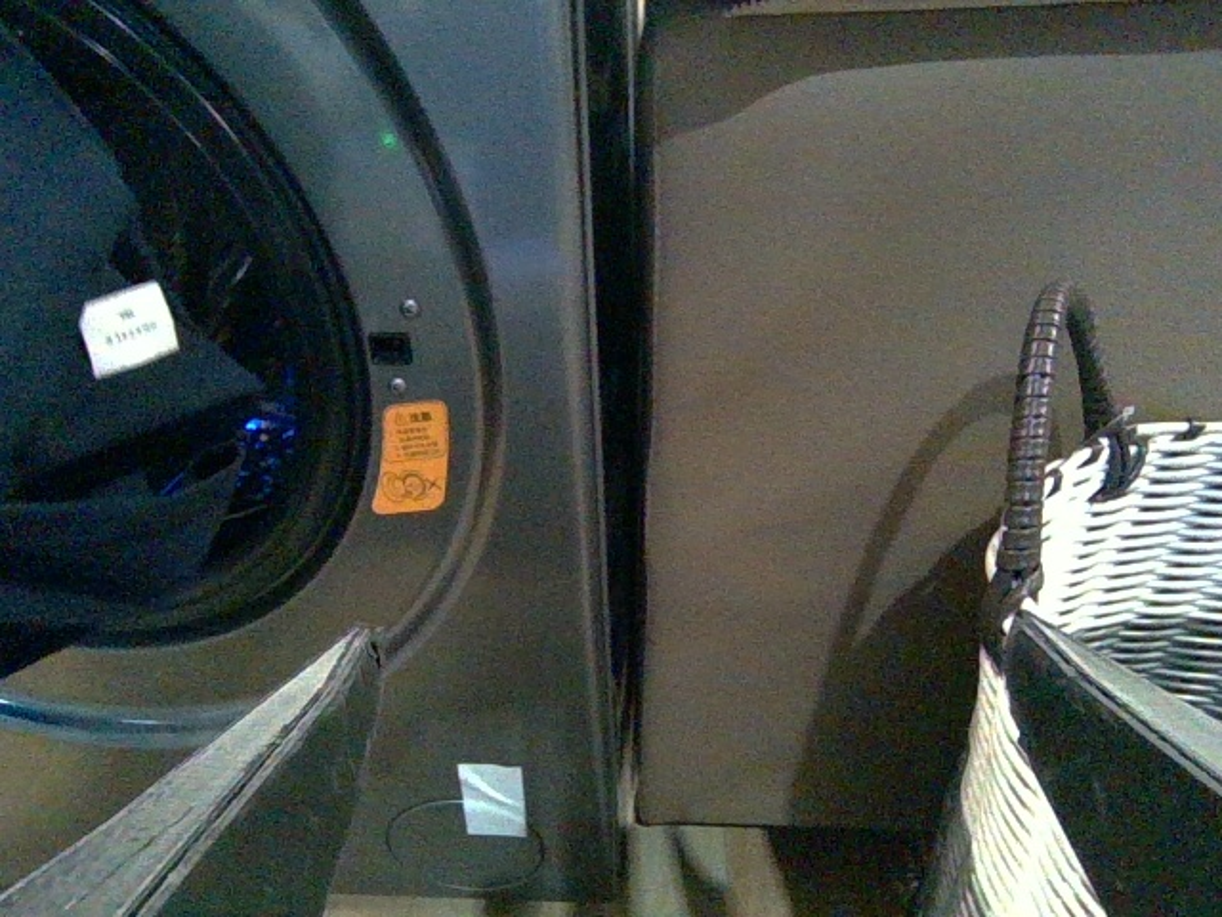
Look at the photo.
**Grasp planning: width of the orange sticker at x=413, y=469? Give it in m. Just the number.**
0.030

